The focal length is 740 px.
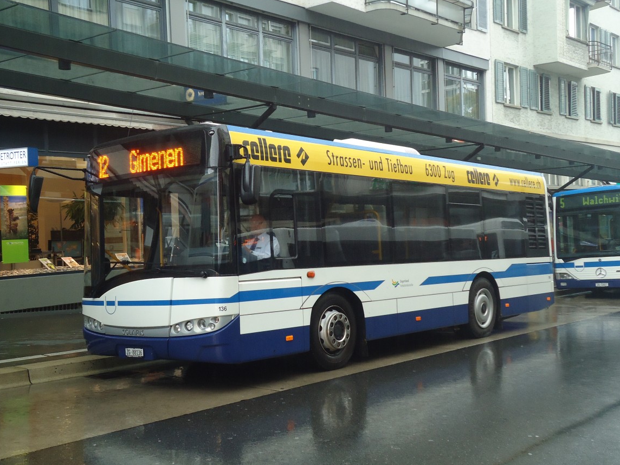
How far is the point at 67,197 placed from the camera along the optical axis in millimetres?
15469

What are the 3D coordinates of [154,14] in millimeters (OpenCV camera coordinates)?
(-3594, -5019, 16954)

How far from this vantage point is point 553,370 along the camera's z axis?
896 cm

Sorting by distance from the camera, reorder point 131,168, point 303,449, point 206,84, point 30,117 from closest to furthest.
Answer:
point 303,449 → point 131,168 → point 206,84 → point 30,117

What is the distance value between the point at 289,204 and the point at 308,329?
1.54 metres

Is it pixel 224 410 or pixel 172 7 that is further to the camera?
pixel 172 7

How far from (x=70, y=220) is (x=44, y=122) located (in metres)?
2.10

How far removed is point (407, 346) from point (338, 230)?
125 inches

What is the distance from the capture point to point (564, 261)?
19983 millimetres

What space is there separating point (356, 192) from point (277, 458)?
16.3ft

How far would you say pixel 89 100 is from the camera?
477 inches

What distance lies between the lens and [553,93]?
3270 cm

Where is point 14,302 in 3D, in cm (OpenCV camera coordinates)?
(-594, 141, 1479)

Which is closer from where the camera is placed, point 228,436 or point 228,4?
point 228,436

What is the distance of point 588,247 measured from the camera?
64.5ft

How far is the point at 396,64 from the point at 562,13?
12370 millimetres

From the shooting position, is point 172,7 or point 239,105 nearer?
point 239,105

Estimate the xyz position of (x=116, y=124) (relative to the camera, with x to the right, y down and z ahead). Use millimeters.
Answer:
(-4146, -2309, 15787)

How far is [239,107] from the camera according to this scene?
1384cm

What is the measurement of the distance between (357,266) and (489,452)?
4.36m

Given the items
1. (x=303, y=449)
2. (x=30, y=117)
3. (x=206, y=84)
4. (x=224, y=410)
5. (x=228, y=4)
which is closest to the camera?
(x=303, y=449)

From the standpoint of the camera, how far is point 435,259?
36.7 feet

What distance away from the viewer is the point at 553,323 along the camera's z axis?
14.3m
